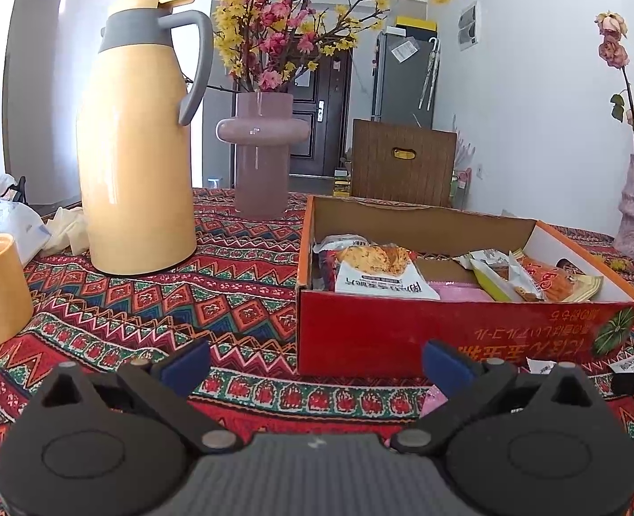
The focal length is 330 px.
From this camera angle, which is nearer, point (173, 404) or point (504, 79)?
point (173, 404)

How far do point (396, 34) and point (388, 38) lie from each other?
9.2 centimetres

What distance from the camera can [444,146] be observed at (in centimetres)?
112.8

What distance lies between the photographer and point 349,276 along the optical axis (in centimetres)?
20.8

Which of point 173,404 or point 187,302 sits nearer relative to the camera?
point 173,404

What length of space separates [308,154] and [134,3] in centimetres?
462.6

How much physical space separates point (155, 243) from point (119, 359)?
0.150 metres

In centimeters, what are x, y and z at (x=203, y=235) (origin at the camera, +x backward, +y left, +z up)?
(-44.6, 15.9, 3.2)

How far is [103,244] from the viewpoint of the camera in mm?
308

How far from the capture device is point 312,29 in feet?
1.394

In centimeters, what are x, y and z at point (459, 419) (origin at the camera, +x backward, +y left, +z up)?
(-6.4, -3.2, -3.6)

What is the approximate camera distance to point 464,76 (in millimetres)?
1973

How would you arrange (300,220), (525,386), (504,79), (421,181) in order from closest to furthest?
1. (525,386)
2. (300,220)
3. (421,181)
4. (504,79)

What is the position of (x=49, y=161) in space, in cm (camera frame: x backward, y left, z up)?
(-260.5, 288.0, 103.9)

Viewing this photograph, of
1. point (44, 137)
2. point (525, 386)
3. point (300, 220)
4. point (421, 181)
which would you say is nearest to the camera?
point (525, 386)

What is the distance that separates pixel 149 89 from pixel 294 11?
31.2 cm

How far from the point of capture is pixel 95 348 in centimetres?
21.2

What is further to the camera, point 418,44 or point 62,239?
point 418,44

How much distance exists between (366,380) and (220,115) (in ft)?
10.516

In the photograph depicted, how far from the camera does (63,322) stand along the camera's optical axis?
8.90 inches

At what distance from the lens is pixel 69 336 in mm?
213

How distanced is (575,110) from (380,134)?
79.4 centimetres

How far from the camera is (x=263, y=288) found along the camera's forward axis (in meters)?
0.324
